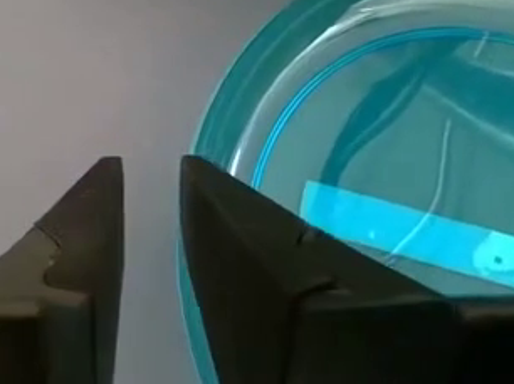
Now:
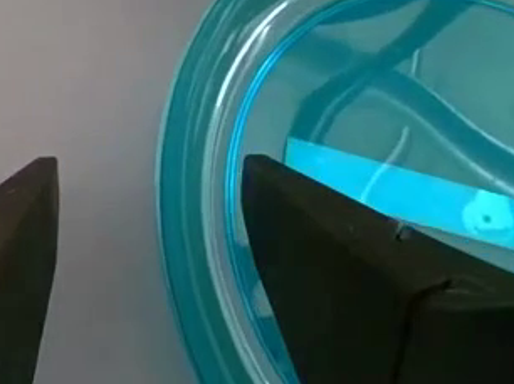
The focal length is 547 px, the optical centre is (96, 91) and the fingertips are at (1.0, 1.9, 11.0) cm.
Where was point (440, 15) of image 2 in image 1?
[470, 57]
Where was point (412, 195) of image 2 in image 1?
[424, 236]
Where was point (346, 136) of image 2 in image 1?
[365, 179]
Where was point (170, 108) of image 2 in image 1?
[198, 141]
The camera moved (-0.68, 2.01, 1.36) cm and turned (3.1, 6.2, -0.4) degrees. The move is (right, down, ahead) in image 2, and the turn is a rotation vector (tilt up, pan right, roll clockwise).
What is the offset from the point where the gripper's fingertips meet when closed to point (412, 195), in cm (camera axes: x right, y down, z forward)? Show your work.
In image 1: (424, 236)
Lens distortion: small
With the camera's turn undone = (424, 236) rotated by (-3.1, -6.2, 0.4) degrees = (351, 261)
Parallax in y = 261 - 195 = 66 px
Pixels from centre = 261 - 91 = 170 px
Depth = (focal length × move down - pixels from centre × move ahead) / parallax = (547 × 2.01 - 170 × 1.36) / 66 = (1099.47 - 231.2) / 66 = 868.27 / 66 = 13.2 cm
Right of the camera = (x - centre x) × depth / focal length = (412 - 96) × 13.2 / 547 = 7.6 cm
Down from the camera = (y - centre y) × depth / focal length = (195 - 91) × 13.2 / 547 = 2.5 cm
From the fingertips = (right, down, depth) - fingertips = (7.6, 2.5, 13.2) - (1.0, 1.9, 11.0) = (6.6, 0.6, 2.2) cm
Between the fingers? no
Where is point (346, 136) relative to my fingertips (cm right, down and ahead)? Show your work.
In image 1: (365, 179)
Lens distortion: small
With the camera's turn undone = (365, 179) rotated by (-3.1, -6.2, 0.4) degrees = (297, 207)
Parallax in y = 207 - 136 = 71 px
Pixels from centre = 207 - 91 = 116 px
Depth = (focal length × move down - pixels from centre × move ahead) / parallax = (547 × 2.01 - 116 × 1.36) / 71 = (1099.47 - 157.76) / 71 = 941.71 / 71 = 13.3 cm
Right of the camera = (x - centre x) × depth / focal length = (346 - 96) × 13.3 / 547 = 6.1 cm
Down from the camera = (y - centre y) × depth / focal length = (136 - 91) × 13.3 / 547 = 1.1 cm
From the fingertips = (right, down, depth) - fingertips = (6.1, 1.1, 13.3) - (1.0, 1.9, 11.0) = (5.1, -0.8, 2.3) cm
Between the fingers? no
